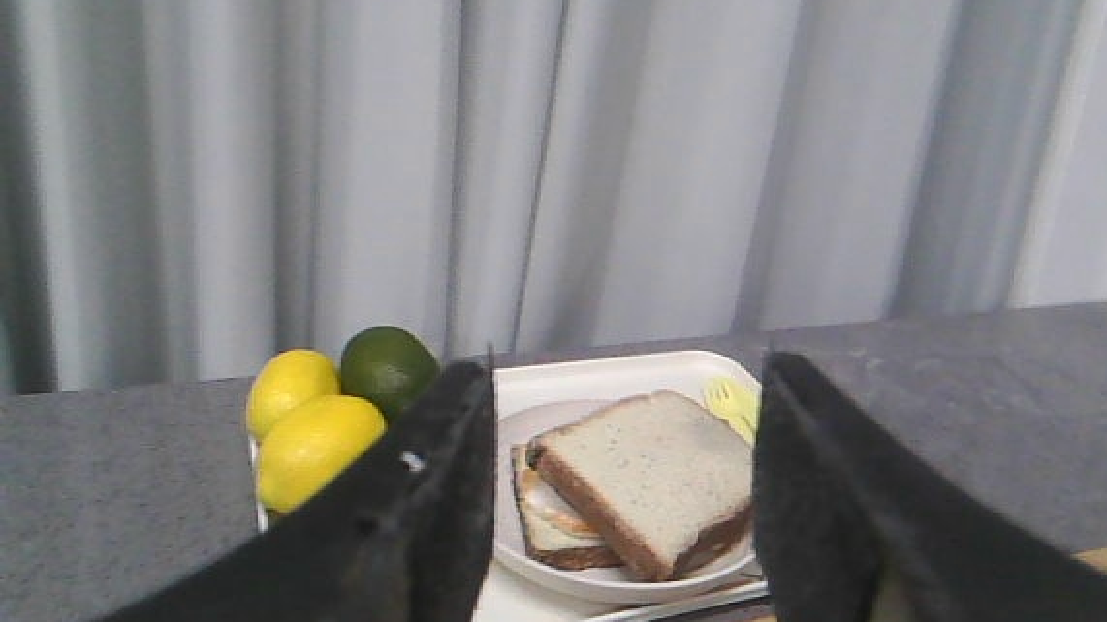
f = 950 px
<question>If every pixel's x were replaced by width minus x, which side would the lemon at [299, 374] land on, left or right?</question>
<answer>right</answer>
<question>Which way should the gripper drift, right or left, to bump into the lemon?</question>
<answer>left</answer>
